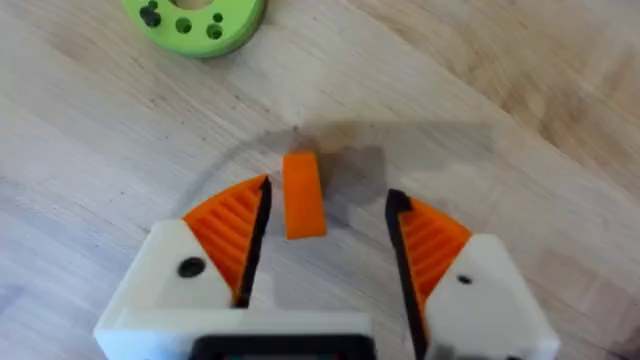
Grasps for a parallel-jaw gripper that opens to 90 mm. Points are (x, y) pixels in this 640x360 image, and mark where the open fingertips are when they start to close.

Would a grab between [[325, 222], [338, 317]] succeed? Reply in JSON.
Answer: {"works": false, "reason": "finger_hits_object"}

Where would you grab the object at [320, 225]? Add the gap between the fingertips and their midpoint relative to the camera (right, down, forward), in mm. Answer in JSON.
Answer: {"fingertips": [[263, 193], [336, 186]], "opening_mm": 41, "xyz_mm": [-13, 8, 202]}

